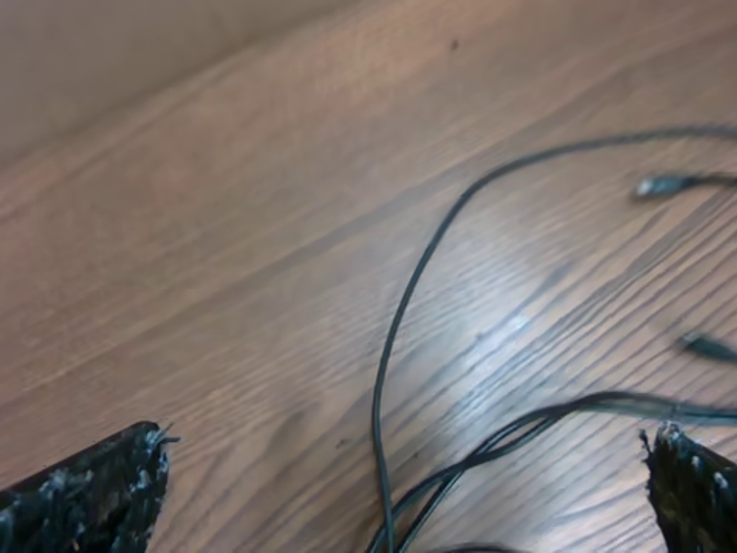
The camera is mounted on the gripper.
The distance between the lens and the spot at pixel (115, 37) is 0.333 meters.
In the real scene, the spot at pixel (504, 440) and the spot at pixel (459, 46) are separated by 0.271 meters, point to point.
Relative to the camera, the spot at pixel (177, 188) sits at a depth of 0.353 meters.
Between the spot at pixel (504, 440) and the spot at pixel (254, 158), the one closer to the camera is the spot at pixel (504, 440).
Going straight from the spot at pixel (636, 85) to the spot at pixel (115, 37) covers 0.346 meters.
The camera sees the spot at pixel (459, 46) at a depth of 0.355 meters.
From the viewpoint of this photo, the spot at pixel (54, 524) is 0.070 meters away.
